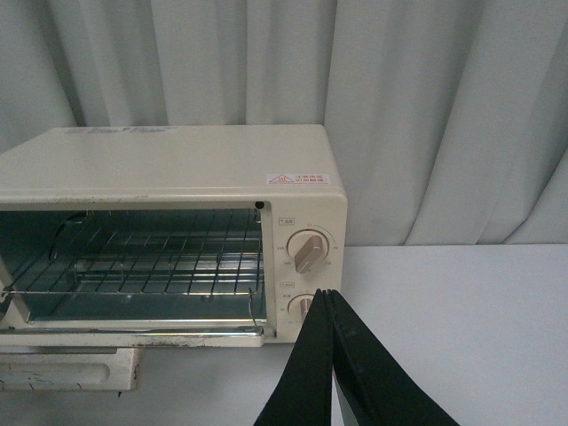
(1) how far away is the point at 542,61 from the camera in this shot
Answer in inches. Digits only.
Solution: 15.3
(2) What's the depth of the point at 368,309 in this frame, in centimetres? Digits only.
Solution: 45.6
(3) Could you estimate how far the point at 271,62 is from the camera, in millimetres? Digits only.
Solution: 412
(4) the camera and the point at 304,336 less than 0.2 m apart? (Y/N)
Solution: Y.
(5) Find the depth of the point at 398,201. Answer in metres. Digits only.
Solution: 0.523
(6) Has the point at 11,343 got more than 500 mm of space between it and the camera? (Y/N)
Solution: N.
